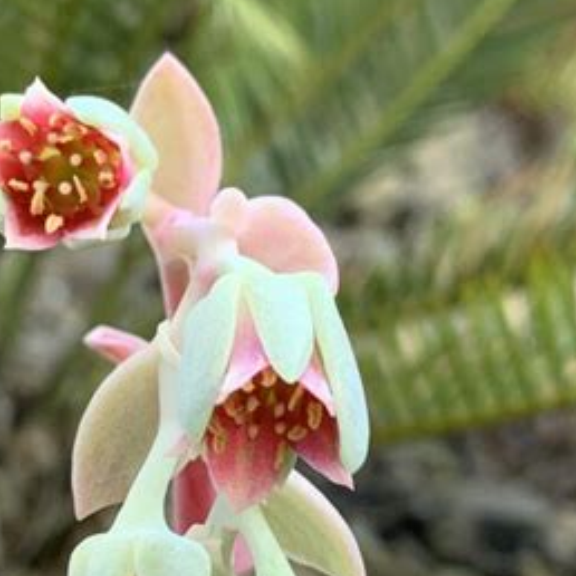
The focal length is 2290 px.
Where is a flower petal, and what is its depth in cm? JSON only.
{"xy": [342, 378], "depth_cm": 16.7}
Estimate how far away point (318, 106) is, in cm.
36.4
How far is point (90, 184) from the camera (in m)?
0.17
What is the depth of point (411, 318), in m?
0.35
